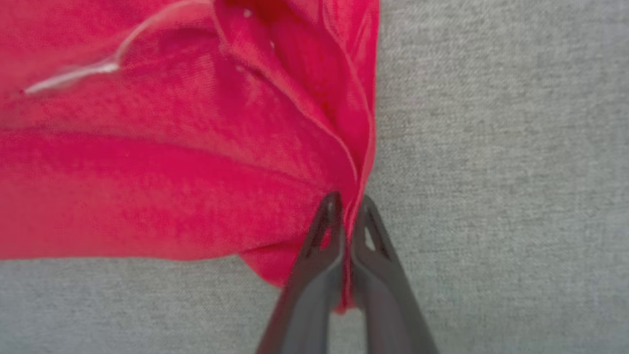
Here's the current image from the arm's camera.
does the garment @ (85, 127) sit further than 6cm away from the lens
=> yes
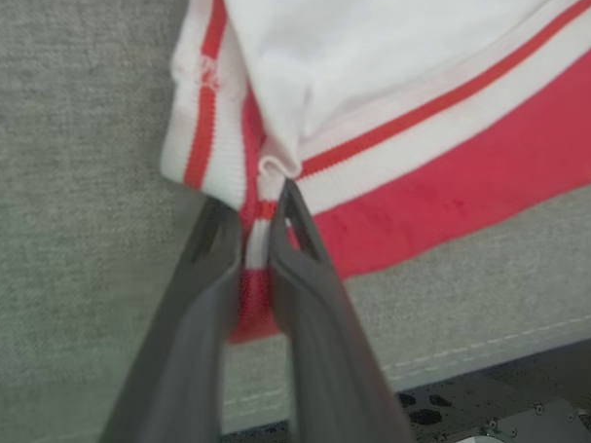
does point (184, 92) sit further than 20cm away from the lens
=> no
